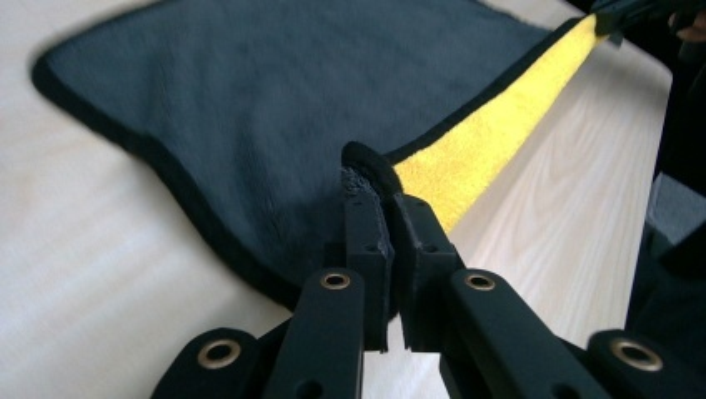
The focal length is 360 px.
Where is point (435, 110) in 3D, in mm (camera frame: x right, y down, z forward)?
(57, -62, 250)

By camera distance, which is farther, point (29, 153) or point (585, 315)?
point (585, 315)

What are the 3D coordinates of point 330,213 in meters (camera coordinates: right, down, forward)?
(-0.011, 0.007, 0.178)

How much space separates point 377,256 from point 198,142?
133 mm

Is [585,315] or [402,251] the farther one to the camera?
[585,315]

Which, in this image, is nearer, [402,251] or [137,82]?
[402,251]

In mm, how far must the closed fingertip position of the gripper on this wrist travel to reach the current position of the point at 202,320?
80

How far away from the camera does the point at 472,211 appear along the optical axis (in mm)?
207

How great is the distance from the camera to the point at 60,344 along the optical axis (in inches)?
4.72

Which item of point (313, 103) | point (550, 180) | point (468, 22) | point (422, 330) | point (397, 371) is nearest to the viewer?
point (422, 330)

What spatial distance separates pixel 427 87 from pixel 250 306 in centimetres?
19.7

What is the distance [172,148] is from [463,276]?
0.150 metres

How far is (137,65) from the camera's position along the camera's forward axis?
0.194 metres

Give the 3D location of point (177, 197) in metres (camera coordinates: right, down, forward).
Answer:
(-0.078, -0.001, 0.159)

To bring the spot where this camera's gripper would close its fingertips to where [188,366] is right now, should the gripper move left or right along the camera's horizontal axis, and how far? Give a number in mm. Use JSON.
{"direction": "left", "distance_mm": 34}

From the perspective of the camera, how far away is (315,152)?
19.8cm

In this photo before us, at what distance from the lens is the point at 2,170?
144 millimetres

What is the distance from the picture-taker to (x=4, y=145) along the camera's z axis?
14.9 cm

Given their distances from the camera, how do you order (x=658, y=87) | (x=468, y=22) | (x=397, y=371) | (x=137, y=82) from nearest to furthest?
(x=397, y=371) → (x=137, y=82) → (x=468, y=22) → (x=658, y=87)

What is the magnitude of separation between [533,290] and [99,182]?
0.701 ft

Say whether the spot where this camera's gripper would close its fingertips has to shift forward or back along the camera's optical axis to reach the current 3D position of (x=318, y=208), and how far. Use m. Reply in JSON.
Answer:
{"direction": "forward", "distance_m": 0.064}

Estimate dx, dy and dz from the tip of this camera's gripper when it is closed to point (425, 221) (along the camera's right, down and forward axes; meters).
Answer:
(0.009, -0.002, -0.021)

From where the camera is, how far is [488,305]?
0.215 feet

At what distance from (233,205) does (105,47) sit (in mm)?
119

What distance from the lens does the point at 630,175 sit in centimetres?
27.7

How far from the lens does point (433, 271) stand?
0.258 ft

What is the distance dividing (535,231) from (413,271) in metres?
0.164
